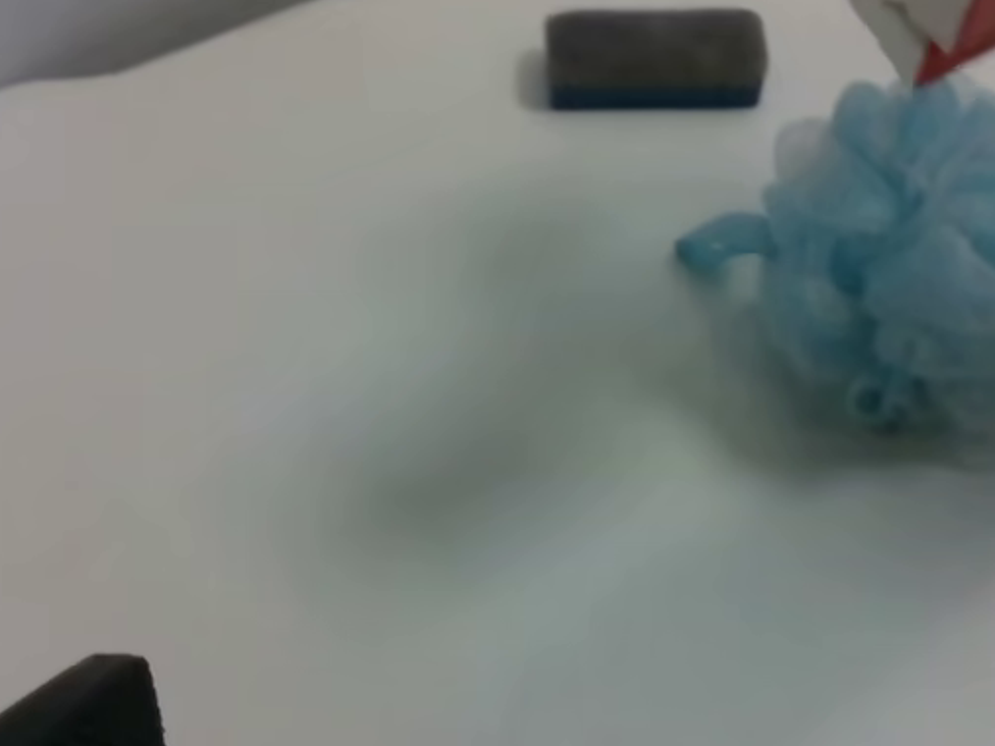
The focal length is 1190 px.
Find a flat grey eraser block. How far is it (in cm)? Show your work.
Location: (652, 57)
Edges: (544, 58), (766, 58)
Apparent size = 766 - 544 = 222 px
Actual size ≈ 11.2 cm
Depth = focal length * actual size / apparent size = 1190 * 11.2 / 222 = 60.0 cm
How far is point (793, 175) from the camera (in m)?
0.467
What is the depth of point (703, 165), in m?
0.587
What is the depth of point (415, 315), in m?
0.523
